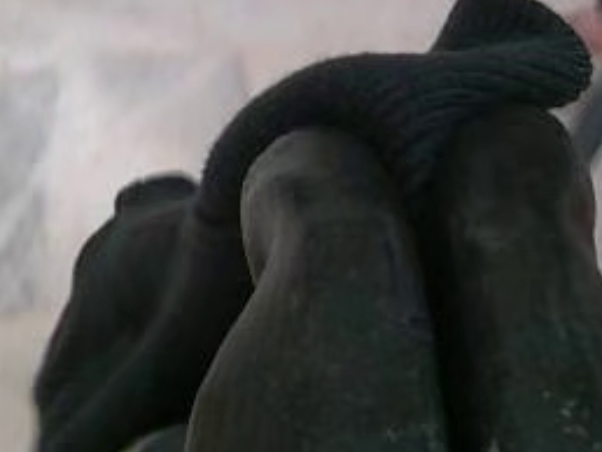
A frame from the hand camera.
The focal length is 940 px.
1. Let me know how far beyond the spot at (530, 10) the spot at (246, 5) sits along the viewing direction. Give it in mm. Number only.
851
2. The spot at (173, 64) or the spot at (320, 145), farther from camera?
spot at (173, 64)
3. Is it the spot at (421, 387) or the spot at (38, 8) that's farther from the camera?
spot at (38, 8)
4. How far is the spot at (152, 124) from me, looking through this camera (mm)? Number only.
904
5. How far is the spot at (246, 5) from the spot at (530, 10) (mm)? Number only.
879
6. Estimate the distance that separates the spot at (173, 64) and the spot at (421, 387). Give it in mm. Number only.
895
